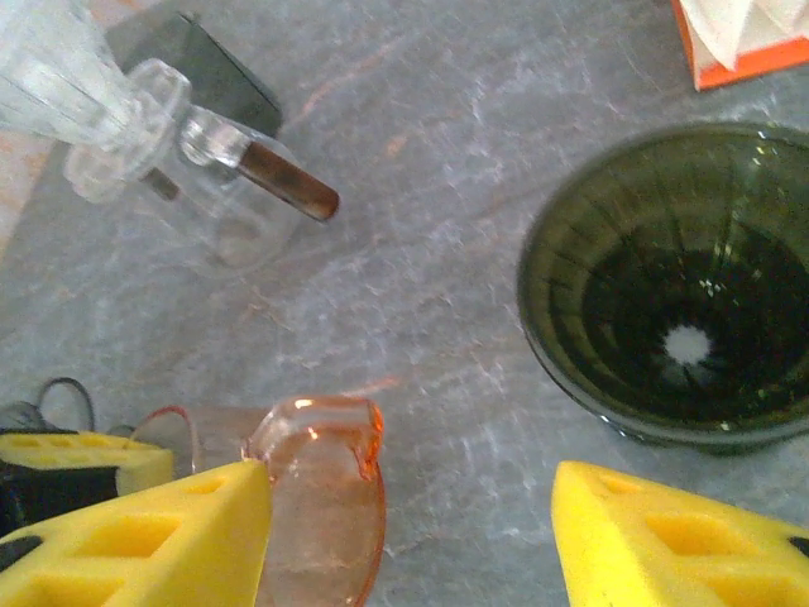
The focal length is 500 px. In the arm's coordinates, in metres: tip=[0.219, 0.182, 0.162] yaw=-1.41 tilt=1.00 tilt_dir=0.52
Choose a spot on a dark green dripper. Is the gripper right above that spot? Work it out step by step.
Dark green dripper: at (676, 285)
Going straight down, the gripper lands at: (578, 513)
Offset right in the image ≈ 0.057 m
Offset up in the image ≈ 0.086 m
Image right, in the arm's axes = (cos(yaw), sin(yaw)) = (cos(-1.41), sin(-1.41)) = (0.160, -0.987)
Image up, in the arm's axes = (-sin(yaw), cos(yaw)) = (0.987, 0.160)
Move = offset right × image right + offset up × image up = 0.057 × (0.160, -0.987) + 0.086 × (0.987, 0.160) = (0.094, -0.042) m
Goal = tip + move = (0.219, 0.182) + (0.094, -0.042) = (0.313, 0.140) m
Length of the move = √(0.094² + (-0.042)²) = 0.103 m
Lined up (within 0.02 m)? 0.103 ≥ 0.02, so no
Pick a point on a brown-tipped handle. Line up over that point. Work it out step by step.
Brown-tipped handle: at (290, 180)
Going straight down, the gripper lands at: (578, 513)
Offset right in the image ≈ -0.122 m
Offset up in the image ≈ 0.178 m
Image right, in the arm's axes = (cos(yaw), sin(yaw)) = (cos(-1.41), sin(-1.41)) = (0.160, -0.987)
Image up, in the arm's axes = (-sin(yaw), cos(yaw)) = (0.987, 0.160)
Move = offset right × image right + offset up × image up = -0.122 × (0.160, -0.987) + 0.178 × (0.987, 0.160) = (0.156, 0.149) m
Goal = tip + move = (0.219, 0.182) + (0.156, 0.149) = (0.375, 0.331) m
Length of the move = √(0.156² + 0.149²) = 0.216 m
Lined up already (within 0.02 m)? 0.216 ≥ 0.02, so no
